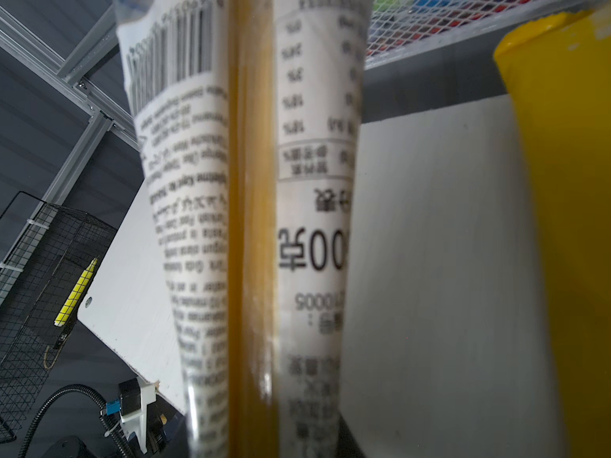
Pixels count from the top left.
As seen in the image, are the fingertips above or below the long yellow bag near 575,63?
The fingertips appear below the long yellow bag near 575,63 in the image.
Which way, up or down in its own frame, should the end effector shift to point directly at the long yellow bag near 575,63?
It's up in the gripper's frame.
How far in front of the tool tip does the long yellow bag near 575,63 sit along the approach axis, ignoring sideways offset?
4.4 cm forward.
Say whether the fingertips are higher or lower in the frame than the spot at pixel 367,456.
The fingertips are higher in the frame.
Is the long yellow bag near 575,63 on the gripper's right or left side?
I'd say right.
